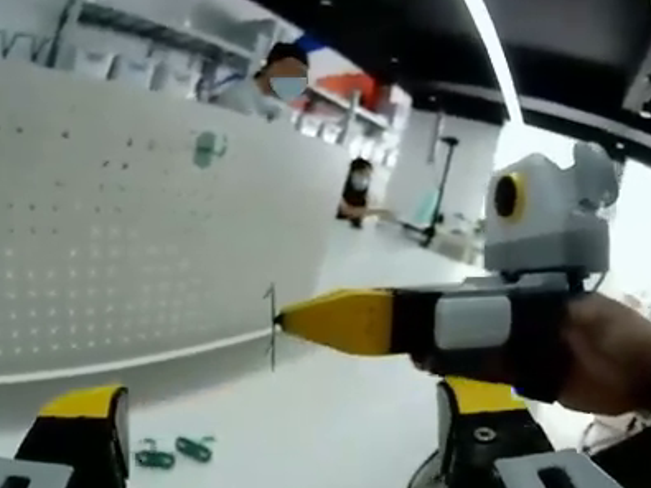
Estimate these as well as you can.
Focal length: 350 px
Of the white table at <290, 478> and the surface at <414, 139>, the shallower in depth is the white table at <290, 478>.
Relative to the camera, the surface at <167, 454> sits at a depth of 0.3m.
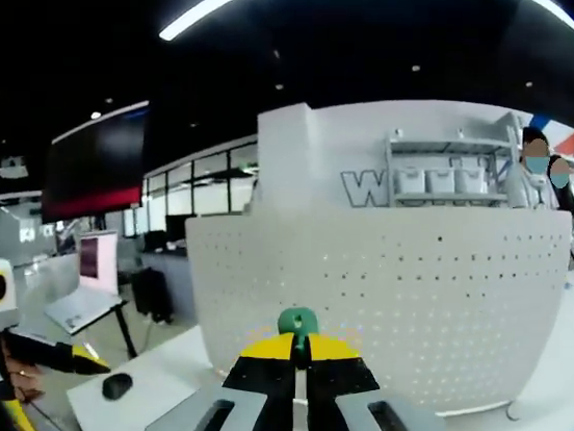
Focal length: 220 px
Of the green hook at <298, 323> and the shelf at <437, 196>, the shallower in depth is the green hook.
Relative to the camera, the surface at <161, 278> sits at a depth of 2.3m.
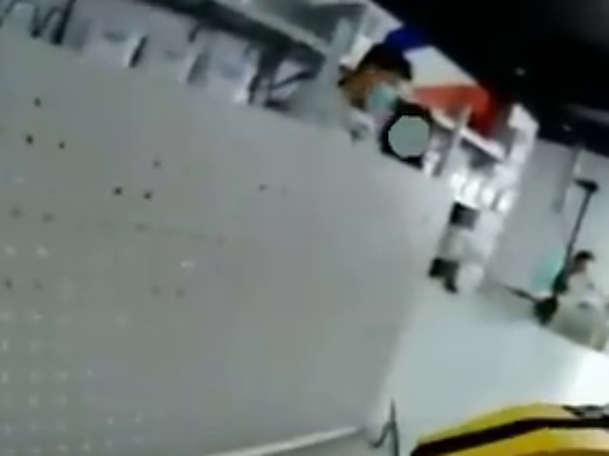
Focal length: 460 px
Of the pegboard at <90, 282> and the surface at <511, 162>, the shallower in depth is the pegboard at <90, 282>.
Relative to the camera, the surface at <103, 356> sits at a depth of 0.4m.
